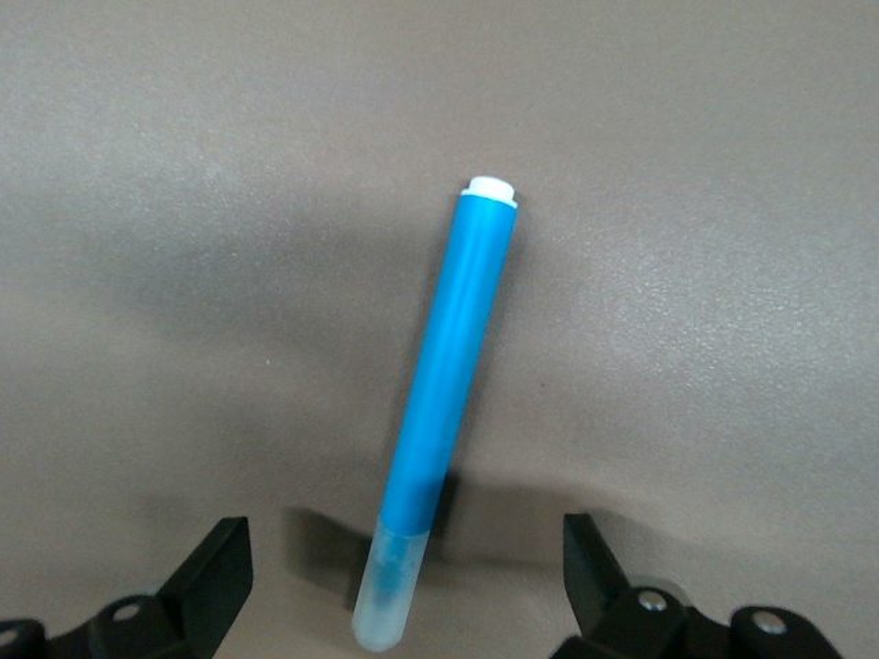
> How far across, left or right, is the blue marker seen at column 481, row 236 from the jaws? In inches, please.
0.8 right
> The blue marker - up or down from the gripper's centerline in the wrist image?
up
